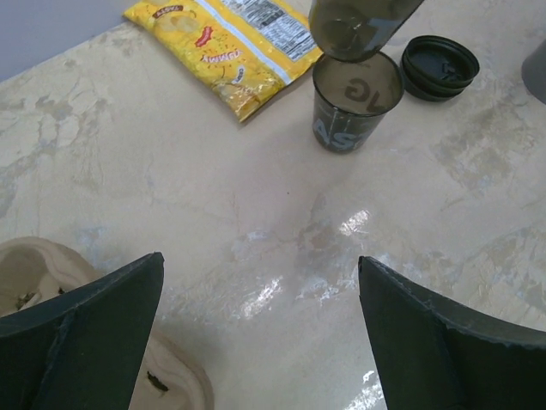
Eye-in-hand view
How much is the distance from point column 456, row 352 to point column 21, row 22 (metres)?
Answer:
0.521 m
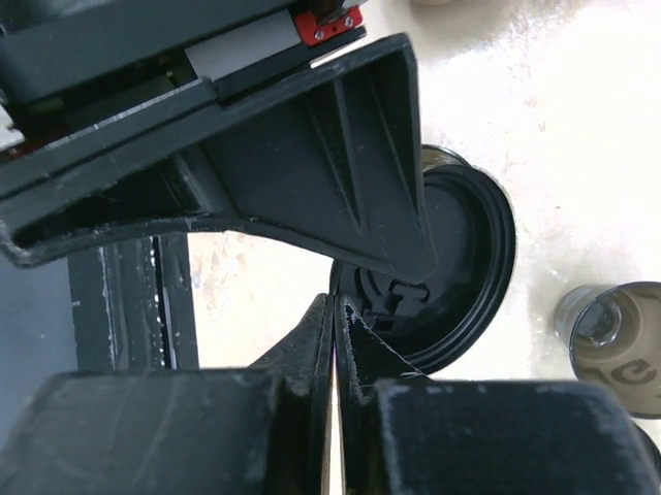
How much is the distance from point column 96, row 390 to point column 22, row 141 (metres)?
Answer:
0.062 m
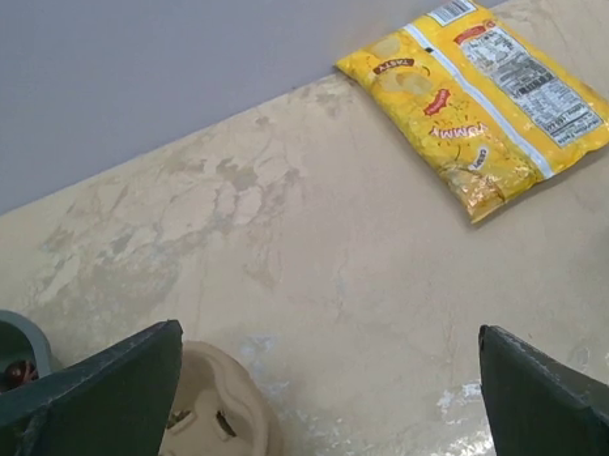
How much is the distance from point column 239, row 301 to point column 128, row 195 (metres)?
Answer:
0.171 m
